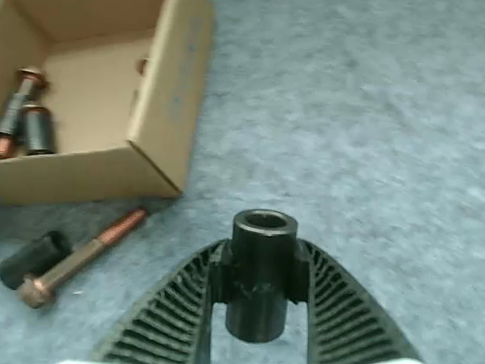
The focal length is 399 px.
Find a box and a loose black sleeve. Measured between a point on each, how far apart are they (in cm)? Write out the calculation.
Box: at (181, 66), depth: about 23.8 cm
Loose black sleeve: at (29, 260), depth: about 21.6 cm
Difference in the image plane: about 13.4 cm
Depth difference = 23.8 - 21.6 = 2.2 cm
Straight-line distance = sqrt(difference in the image plane^2 + depth difference^2) = sqrt(13.4^2 + 2.2^2) = 13.6 cm
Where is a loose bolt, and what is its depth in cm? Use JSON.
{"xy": [78, 257], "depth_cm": 21.6}
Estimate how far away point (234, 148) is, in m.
0.24
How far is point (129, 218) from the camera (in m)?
0.23
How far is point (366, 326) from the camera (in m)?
0.09
